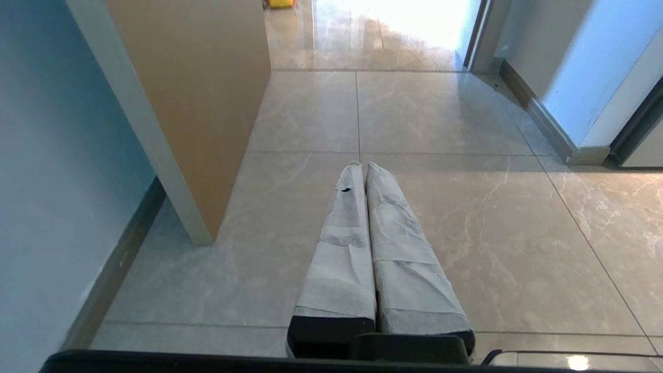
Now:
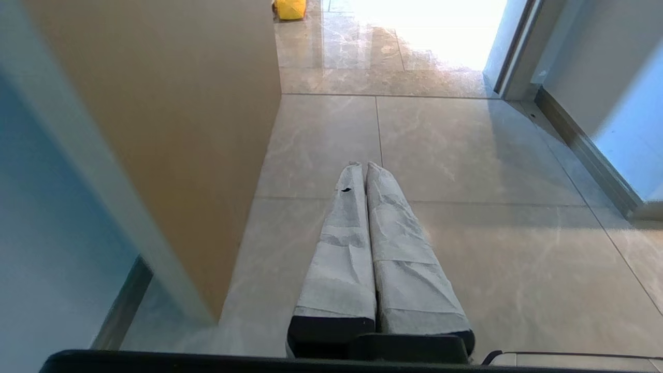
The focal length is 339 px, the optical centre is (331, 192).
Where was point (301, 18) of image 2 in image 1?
[291, 6]
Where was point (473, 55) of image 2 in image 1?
[445, 36]
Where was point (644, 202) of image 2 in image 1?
[578, 148]
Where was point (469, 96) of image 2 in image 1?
[441, 70]
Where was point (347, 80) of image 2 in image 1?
[331, 58]
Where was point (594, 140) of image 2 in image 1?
[544, 101]
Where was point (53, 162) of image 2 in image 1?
[82, 96]
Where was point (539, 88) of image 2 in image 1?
[503, 61]
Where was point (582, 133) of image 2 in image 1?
[535, 96]
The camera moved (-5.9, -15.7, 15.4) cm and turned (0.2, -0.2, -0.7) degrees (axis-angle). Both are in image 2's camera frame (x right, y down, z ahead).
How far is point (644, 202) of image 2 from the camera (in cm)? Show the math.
Match in image 1: (578, 148)
Lens distortion: small
Without the rotation = (578, 148) rotated by (-0.2, 0.2, 0.7) degrees = (580, 152)
Parallax in x = 580 - 644 = -64 px
Pixels from centre = 580 - 331 = 249 px
Depth = (focal length * move right - pixels from centre * move ahead) / parallax = (339 * (-5.9) - 249 * 15.4) / (-64) = (-2000.1 - 3834.6) / (-64) = -5834.7 / (-64) = 91.2 cm
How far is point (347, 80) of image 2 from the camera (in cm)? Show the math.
Match in image 1: (331, 58)
Lens distortion: small
Without the rotation = (331, 58) rotated by (-0.2, 0.2, 0.7) degrees = (334, 59)
Parallax in y = 59 - 80 = -21 px
Pixels from centre = 59 - 192 = -133 px
Depth = (focal length * move down - pixels from centre * move ahead) / parallax = (339 * (-15.7) - (-133) * 15.4) / (-21) = (-5322.3 - (-2048.2)) / (-21) = -3274.1 / (-21) = 155.9 cm
